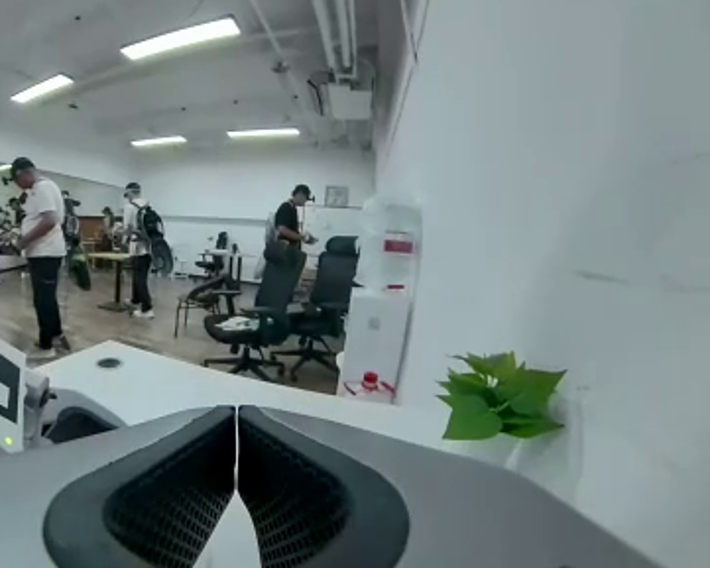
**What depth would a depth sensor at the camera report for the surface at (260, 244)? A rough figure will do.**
about 16 feet

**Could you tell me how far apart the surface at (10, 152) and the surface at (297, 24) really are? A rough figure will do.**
about 15 feet

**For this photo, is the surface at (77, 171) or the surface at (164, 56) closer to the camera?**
the surface at (164, 56)

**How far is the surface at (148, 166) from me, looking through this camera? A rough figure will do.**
about 13 feet

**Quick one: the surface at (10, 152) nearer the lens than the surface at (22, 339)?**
no

